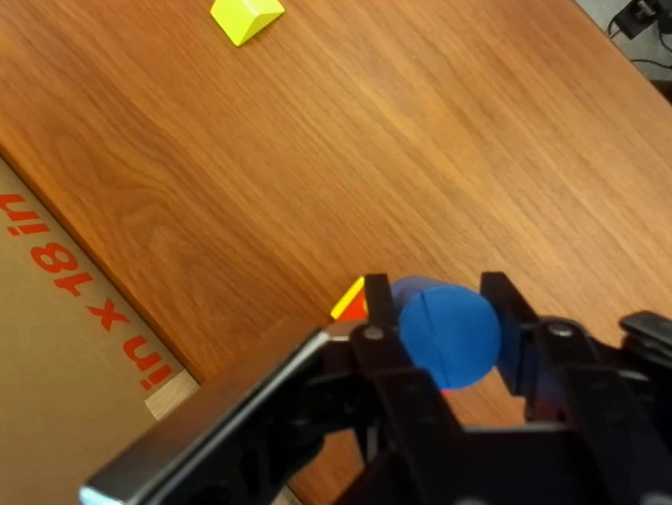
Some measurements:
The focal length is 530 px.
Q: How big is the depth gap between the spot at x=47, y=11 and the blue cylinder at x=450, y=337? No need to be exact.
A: Roughly 22 cm
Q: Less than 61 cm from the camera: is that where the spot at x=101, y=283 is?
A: Yes
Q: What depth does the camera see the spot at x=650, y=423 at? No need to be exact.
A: Roughly 8 cm
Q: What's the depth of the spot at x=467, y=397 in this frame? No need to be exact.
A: Roughly 9 cm
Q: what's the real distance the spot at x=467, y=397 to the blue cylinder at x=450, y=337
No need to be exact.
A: Roughly 5 cm
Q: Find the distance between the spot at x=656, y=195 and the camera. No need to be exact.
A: Roughly 35 cm
